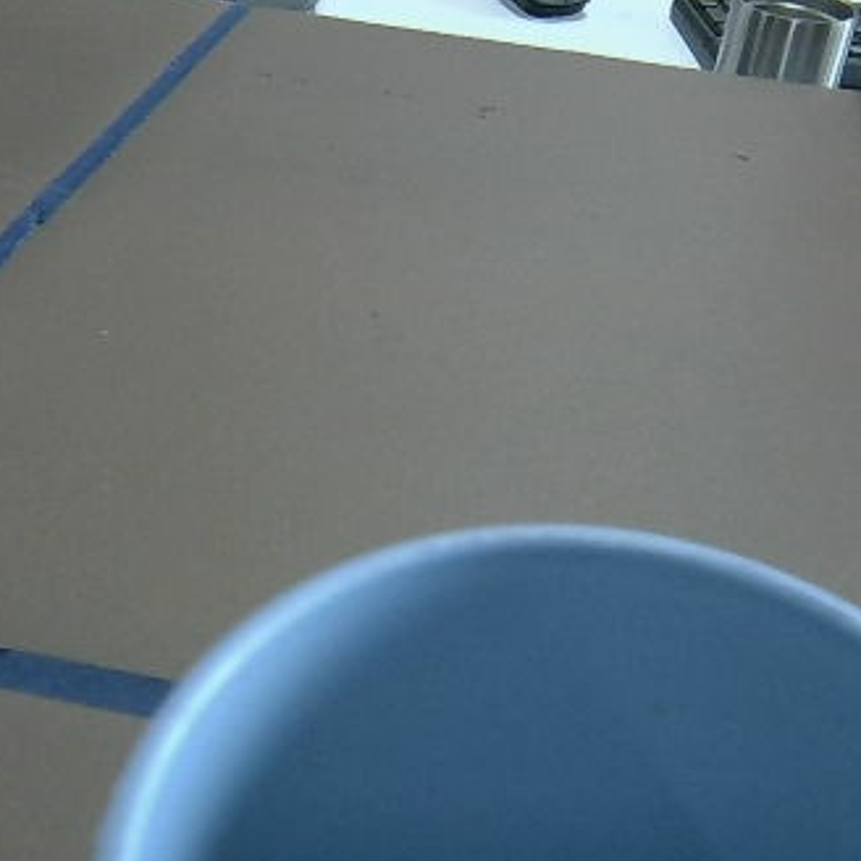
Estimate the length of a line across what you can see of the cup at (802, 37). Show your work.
Real size ~ 5.7 cm
Endpoints: (725, 23), (849, 46)
Apparent size = sqrt((849 - 725)**2 + (46 - 23)**2) = 126 px
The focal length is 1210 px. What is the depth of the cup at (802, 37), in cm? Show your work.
Depth = focal length * real size / apparent size = 1210 * 5.7 / 126 = 54.7 cm
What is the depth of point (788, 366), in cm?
35.3
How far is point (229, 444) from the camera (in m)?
0.303
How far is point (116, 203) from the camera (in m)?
0.397
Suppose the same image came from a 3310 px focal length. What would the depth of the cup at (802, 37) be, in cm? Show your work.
Depth = focal length * real size / apparent size = 3310 * 5.7 / 126 = 149.7 cm
